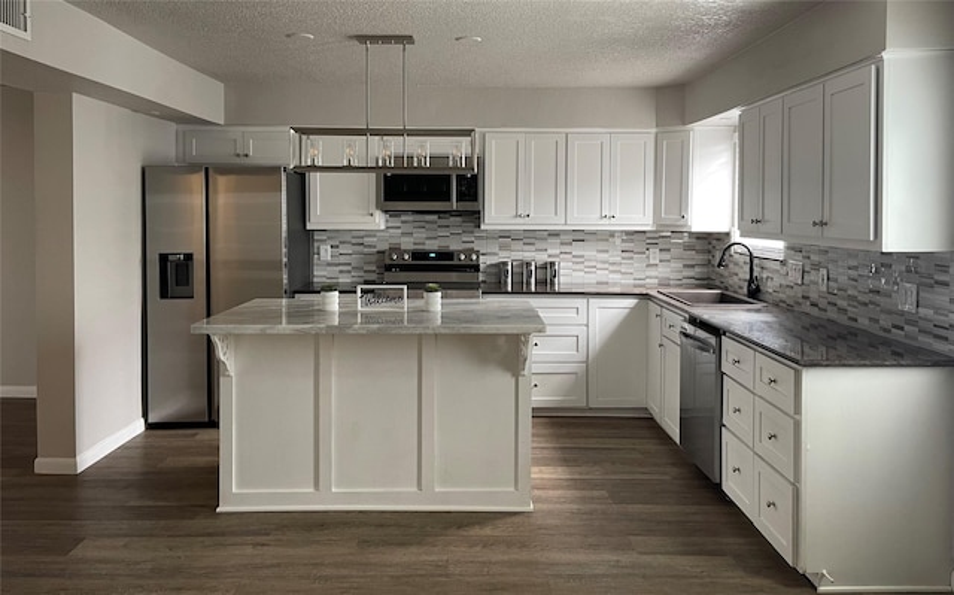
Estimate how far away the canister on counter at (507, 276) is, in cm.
696.1
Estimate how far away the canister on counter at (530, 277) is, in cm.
694.5
